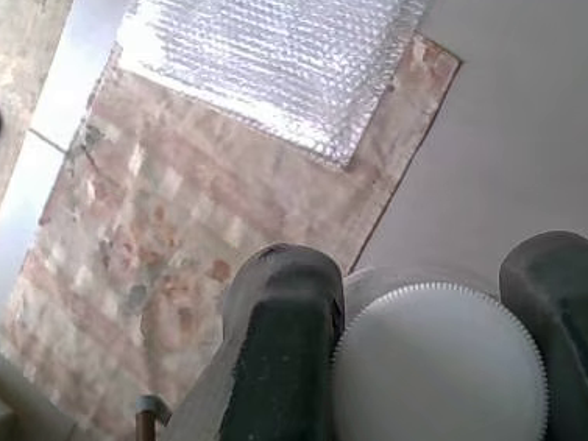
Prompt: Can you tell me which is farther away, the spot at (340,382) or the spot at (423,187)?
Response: The spot at (423,187).

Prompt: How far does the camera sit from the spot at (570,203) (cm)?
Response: Approximately 59.0 cm.

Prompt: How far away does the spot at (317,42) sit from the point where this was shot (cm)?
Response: Approximately 69.5 cm.

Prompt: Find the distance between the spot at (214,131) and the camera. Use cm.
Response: Approximately 76.9 cm.

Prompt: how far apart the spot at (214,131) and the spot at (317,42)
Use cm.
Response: Approximately 16.5 cm.

